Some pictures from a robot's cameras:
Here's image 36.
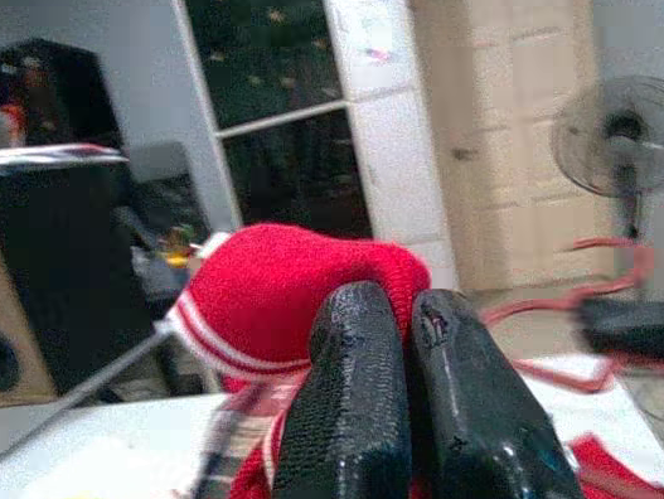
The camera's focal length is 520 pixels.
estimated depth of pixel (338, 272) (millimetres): 103
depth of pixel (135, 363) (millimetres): 893
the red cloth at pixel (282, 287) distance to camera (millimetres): 110
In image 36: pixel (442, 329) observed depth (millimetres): 76
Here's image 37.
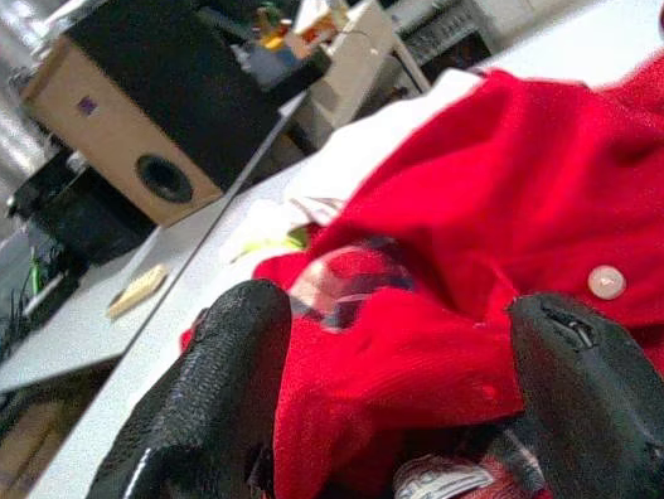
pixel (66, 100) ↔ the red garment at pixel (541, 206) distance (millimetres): 902
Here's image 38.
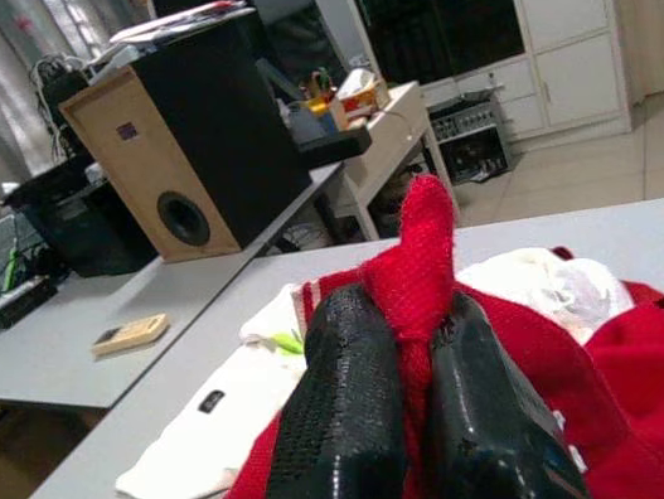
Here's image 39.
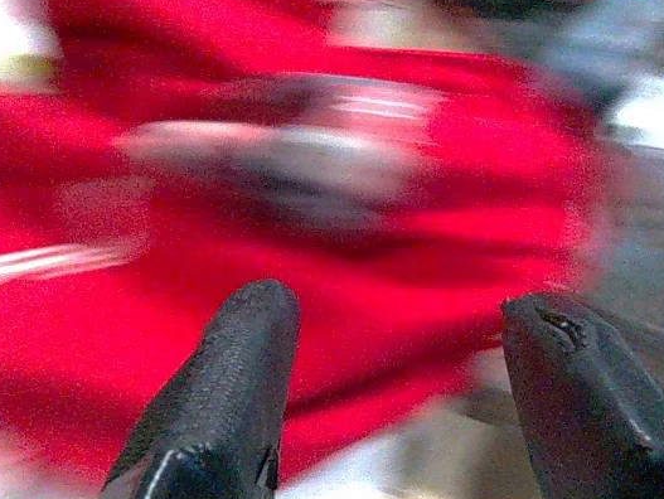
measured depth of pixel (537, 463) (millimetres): 81
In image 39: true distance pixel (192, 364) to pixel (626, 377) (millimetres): 58
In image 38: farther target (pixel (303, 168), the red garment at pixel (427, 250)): pixel (303, 168)
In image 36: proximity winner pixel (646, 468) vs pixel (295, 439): pixel (295, 439)
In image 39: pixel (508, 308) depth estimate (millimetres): 94
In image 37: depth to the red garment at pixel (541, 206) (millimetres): 175
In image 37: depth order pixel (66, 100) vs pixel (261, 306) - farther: pixel (66, 100)
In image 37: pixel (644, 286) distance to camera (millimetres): 154
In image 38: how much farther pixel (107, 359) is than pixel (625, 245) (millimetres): 272
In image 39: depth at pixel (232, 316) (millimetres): 80
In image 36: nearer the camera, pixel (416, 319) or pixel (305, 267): pixel (416, 319)
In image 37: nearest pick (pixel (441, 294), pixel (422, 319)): pixel (422, 319)
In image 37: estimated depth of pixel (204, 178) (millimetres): 891
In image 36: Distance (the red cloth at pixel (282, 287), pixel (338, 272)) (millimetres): 14
